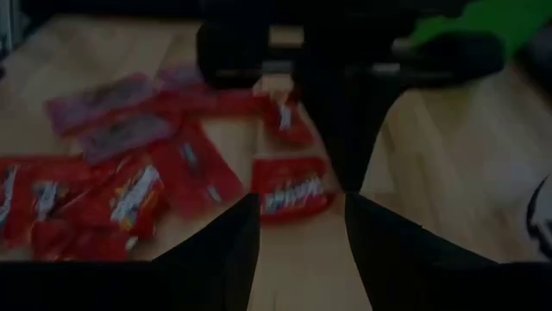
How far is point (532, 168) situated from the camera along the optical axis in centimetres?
29.3

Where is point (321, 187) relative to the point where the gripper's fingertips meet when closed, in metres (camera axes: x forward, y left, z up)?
(0.142, -0.028, -0.008)

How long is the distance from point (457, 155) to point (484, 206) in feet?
0.20

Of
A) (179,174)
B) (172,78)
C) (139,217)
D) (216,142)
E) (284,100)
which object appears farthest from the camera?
(172,78)

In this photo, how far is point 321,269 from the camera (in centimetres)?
21.8

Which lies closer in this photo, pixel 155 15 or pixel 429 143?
pixel 429 143

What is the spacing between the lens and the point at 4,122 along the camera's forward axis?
0.956ft

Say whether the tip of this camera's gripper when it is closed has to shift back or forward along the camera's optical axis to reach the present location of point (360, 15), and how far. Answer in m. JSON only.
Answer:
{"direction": "forward", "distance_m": 0.046}

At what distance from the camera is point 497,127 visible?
329 mm

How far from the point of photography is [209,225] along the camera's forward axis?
3.00 inches

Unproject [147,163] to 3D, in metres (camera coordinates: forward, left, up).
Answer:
(0.255, 0.120, -0.006)

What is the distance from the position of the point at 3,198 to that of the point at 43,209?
4.5 centimetres

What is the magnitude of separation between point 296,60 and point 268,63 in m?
0.02

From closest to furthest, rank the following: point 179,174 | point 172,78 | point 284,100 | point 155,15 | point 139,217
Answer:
point 139,217 → point 179,174 → point 284,100 → point 172,78 → point 155,15

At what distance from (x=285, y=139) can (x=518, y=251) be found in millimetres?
227

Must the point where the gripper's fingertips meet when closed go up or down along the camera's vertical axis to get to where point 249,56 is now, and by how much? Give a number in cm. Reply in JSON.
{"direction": "up", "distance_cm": 7.3}

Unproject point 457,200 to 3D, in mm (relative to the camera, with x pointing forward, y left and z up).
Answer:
(263, -170, -41)

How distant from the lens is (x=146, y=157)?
0.26m

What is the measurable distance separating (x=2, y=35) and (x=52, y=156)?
23.9 cm

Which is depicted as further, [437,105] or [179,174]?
[437,105]

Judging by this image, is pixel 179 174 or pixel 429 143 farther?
pixel 429 143

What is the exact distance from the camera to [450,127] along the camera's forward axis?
1.065 ft

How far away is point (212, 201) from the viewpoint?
24.6 cm

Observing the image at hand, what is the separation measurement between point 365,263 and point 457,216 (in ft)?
0.70

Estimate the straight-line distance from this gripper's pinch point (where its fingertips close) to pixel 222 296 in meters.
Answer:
0.06

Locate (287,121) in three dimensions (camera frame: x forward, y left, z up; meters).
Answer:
(0.294, -0.010, 0.038)

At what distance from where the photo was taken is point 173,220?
23.5 cm
